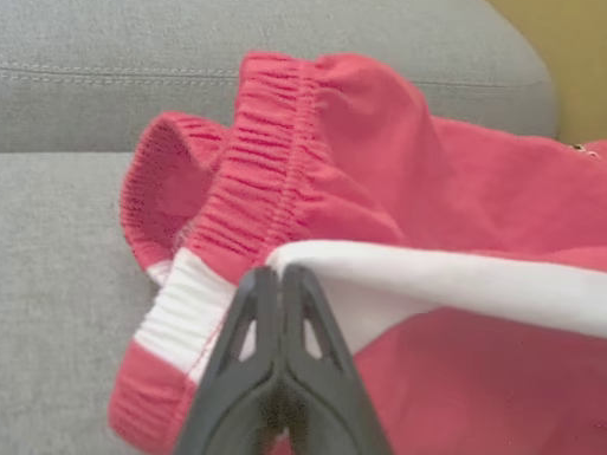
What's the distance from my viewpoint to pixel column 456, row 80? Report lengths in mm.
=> About 487 millimetres.
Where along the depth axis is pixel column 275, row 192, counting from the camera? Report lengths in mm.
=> Maybe 122 millimetres.
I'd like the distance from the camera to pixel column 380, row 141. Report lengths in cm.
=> It's 15.1 centimetres away.
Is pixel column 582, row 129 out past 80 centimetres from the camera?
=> no
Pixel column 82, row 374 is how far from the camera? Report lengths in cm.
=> Its depth is about 16.6 centimetres.
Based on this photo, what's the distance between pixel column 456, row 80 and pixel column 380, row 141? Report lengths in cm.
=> I get 36.6 centimetres.
